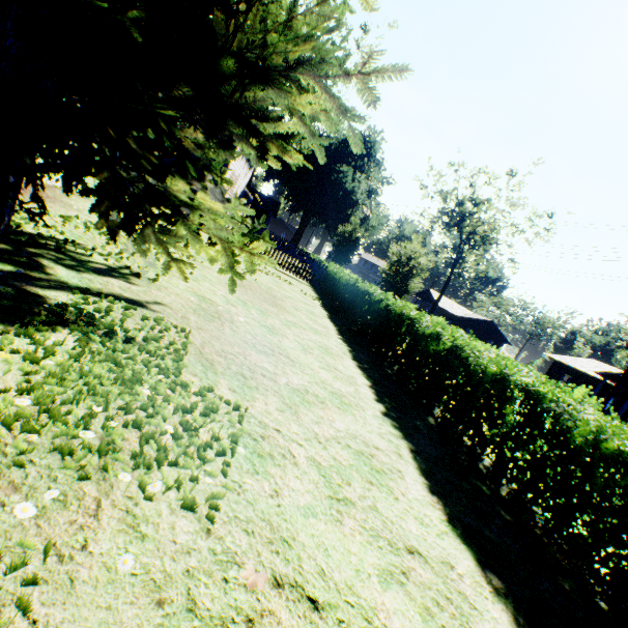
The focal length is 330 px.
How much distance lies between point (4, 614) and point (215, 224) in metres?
3.86

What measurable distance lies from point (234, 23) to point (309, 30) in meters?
0.73

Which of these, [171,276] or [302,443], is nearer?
[302,443]

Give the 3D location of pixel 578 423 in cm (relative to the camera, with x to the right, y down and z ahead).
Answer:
(305, 126, 386)

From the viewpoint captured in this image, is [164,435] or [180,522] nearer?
[180,522]

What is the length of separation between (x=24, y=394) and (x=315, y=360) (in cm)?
477

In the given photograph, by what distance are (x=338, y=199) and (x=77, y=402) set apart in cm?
6327

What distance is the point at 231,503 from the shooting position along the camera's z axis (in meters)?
2.34

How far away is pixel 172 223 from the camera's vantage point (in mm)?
4619

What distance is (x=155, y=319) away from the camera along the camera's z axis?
14.6 feet

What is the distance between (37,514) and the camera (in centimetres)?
167

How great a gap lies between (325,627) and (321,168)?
5970 cm

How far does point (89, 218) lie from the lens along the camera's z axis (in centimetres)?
808

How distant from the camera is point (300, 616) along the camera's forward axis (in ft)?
6.12

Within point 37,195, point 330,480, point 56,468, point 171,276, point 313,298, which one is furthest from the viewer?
point 313,298

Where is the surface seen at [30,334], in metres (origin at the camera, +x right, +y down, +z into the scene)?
(-2.46, 0.17, 2.86)

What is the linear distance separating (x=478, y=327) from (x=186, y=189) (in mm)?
64390

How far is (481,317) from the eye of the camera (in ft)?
199

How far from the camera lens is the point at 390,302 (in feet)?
35.6

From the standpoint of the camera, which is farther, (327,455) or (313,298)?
(313,298)

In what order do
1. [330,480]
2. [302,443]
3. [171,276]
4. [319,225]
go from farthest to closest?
1. [319,225]
2. [171,276]
3. [302,443]
4. [330,480]

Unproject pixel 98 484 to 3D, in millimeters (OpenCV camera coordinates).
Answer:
(-1277, 1011, 1973)

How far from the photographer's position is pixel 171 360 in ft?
12.3
